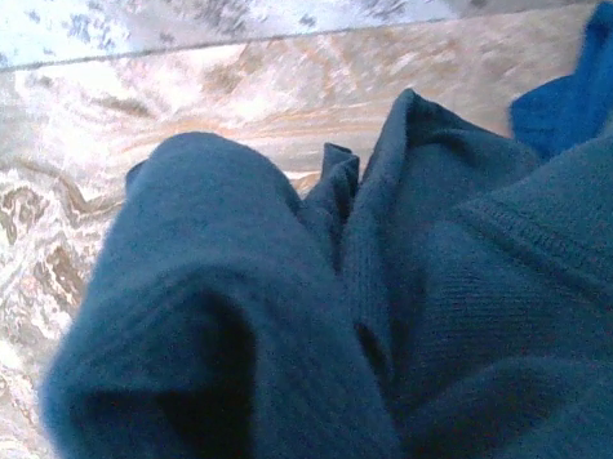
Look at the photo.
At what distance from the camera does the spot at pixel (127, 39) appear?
Around 40.1 centimetres.

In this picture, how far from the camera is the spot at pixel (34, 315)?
Around 39.7 centimetres.

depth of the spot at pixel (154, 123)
Around 40.1 centimetres.

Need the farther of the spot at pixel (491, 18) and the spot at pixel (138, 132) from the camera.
The spot at pixel (138, 132).

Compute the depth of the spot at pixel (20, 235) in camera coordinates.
Around 41.8 centimetres.

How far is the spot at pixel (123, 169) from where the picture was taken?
Around 40.0 centimetres.

